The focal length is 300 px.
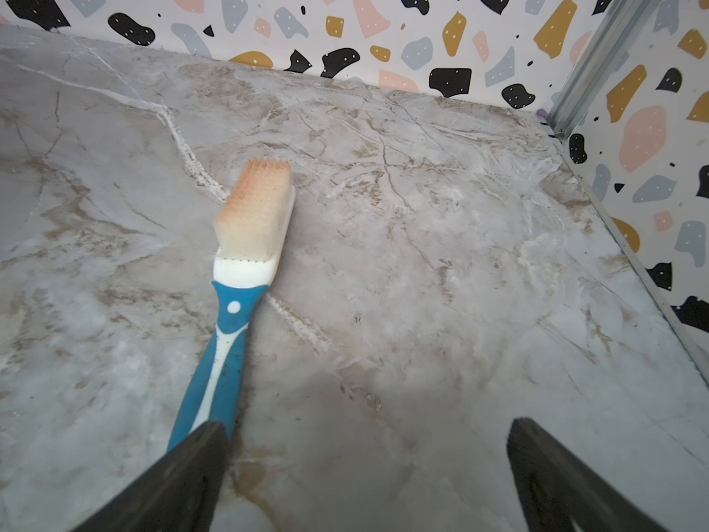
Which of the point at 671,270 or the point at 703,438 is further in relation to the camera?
the point at 671,270

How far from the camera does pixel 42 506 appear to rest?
0.12 meters

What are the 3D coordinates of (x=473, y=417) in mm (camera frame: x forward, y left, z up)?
(153, -62, -74)

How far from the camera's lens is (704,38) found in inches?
10.07

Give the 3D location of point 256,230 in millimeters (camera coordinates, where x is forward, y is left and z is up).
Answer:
(165, 53, 18)

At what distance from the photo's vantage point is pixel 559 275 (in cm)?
21.7

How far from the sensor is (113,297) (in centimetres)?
17.1

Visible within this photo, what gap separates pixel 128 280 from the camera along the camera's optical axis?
17.8 cm

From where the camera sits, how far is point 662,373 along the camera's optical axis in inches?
7.05

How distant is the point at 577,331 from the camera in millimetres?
190

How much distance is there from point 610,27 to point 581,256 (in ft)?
0.96

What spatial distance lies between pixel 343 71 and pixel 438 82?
127 millimetres

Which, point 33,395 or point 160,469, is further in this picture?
point 33,395

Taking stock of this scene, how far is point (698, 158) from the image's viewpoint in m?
0.25

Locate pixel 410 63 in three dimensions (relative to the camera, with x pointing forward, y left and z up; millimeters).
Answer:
(376, -72, 241)

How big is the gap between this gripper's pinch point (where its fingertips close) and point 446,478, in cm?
7.0

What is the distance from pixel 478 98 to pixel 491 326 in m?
0.34

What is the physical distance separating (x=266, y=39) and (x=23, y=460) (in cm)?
41.1

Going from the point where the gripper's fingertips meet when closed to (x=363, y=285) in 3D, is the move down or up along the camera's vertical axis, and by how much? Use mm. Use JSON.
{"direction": "up", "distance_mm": 38}

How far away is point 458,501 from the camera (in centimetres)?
13.2

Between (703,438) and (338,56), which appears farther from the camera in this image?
(338,56)

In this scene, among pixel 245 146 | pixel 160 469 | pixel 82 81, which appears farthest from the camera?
pixel 82 81

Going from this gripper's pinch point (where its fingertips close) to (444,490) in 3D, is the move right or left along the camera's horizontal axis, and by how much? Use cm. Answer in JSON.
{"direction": "right", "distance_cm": 3.6}

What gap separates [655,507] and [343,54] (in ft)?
1.50

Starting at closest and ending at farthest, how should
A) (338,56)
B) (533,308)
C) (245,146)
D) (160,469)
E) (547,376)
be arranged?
(160,469), (547,376), (533,308), (245,146), (338,56)

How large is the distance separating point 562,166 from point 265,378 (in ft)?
1.13

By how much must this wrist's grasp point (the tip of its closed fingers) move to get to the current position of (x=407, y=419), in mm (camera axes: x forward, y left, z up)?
(54, -22, -22)
